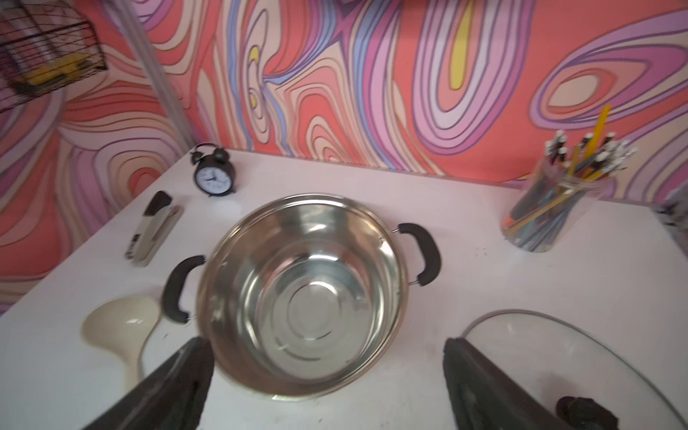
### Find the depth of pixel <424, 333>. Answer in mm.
approximately 357mm

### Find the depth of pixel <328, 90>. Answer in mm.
approximately 569mm

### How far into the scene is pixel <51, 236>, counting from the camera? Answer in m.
approximately 0.52m

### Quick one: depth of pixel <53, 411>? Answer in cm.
approximately 32cm

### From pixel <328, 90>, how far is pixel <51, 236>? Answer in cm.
approximately 67cm

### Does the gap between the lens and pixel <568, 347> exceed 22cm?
yes

